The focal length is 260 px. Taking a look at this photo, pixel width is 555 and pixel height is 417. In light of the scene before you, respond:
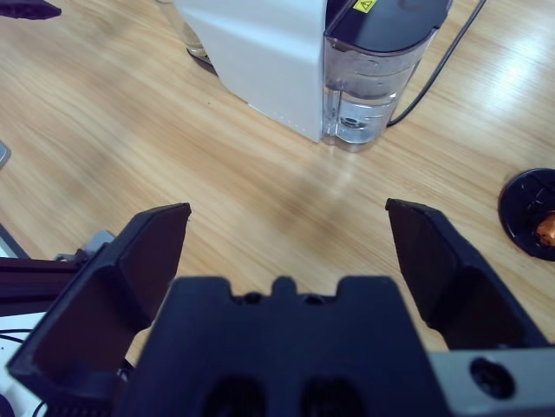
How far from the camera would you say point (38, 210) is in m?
0.40

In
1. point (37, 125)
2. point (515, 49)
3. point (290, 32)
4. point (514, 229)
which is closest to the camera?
point (290, 32)

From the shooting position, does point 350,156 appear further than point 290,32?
Yes

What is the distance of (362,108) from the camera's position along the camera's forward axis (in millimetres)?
258

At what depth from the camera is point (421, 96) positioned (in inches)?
13.71

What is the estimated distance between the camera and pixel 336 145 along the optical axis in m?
0.35

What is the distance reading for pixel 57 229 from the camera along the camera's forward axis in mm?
388

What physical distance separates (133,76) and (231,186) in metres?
0.27

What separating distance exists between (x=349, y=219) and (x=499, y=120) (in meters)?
0.23

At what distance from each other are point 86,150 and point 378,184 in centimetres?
45.2

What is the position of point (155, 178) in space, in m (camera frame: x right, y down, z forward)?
(-0.191, -0.061, 0.382)

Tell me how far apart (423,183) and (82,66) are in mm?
597

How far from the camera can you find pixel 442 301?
0.08 metres

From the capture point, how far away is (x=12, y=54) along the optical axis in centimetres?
49.1

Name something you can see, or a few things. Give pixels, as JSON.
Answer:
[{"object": "clear water tank", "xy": [368, 95]}]

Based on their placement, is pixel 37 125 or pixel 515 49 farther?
pixel 37 125

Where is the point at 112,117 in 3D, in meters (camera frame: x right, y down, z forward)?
(-0.280, -0.166, 0.417)

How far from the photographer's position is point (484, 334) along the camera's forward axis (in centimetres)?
7.1
